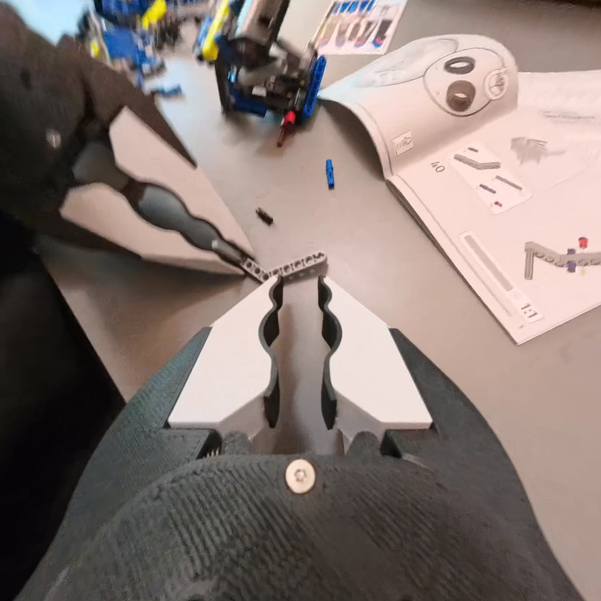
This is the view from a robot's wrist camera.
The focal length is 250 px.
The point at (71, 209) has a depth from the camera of 13.3 centimetres.
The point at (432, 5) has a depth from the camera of 23.6 centimetres.
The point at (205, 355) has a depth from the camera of 8.1 centimetres.
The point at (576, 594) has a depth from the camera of 4.0 centimetres.
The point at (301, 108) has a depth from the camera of 20.9 centimetres.
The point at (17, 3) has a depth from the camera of 46.0 centimetres.
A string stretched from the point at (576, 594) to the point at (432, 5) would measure 38.7 centimetres.
